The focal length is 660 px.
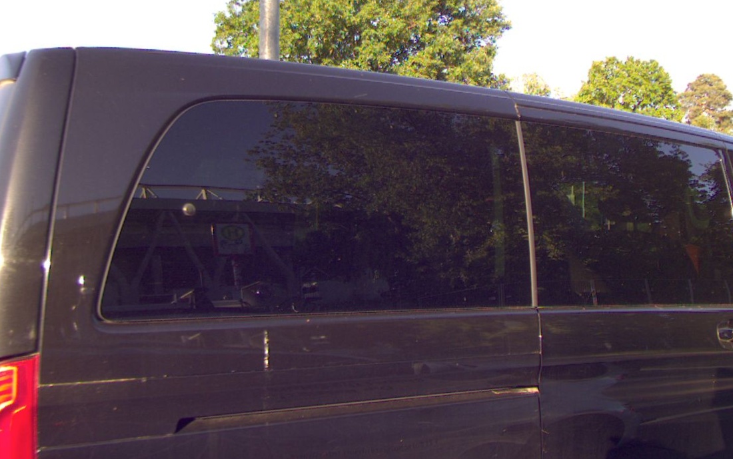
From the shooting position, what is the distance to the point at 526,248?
6.37 feet

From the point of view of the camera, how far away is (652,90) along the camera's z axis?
248 ft

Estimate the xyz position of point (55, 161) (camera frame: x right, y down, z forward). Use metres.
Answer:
(-0.62, -0.13, 1.27)

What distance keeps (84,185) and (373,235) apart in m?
0.70

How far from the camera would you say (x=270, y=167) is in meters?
1.47

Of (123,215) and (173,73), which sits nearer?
(123,215)

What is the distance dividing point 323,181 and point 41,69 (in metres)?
0.67

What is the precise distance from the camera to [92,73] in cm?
133

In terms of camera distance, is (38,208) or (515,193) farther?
(515,193)

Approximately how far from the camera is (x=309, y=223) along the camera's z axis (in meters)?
1.58

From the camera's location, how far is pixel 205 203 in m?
1.40

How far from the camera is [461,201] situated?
5.86 feet

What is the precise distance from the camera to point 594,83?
78670 millimetres

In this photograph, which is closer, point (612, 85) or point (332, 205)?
point (332, 205)

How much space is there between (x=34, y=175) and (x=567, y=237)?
1.41 m

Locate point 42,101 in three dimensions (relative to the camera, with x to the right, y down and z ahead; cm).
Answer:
(-63, -24, 125)

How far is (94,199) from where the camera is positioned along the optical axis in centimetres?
129

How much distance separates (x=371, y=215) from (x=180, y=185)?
52 centimetres

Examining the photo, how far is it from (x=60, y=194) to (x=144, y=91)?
10.8 inches

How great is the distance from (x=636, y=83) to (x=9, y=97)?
270ft

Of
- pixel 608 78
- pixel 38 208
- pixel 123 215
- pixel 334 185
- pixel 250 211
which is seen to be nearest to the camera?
pixel 38 208

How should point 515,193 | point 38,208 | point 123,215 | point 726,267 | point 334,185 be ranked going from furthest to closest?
point 726,267, point 515,193, point 334,185, point 123,215, point 38,208

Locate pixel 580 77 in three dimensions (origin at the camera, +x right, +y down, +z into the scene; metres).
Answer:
(25.99, -17.82, 80.76)
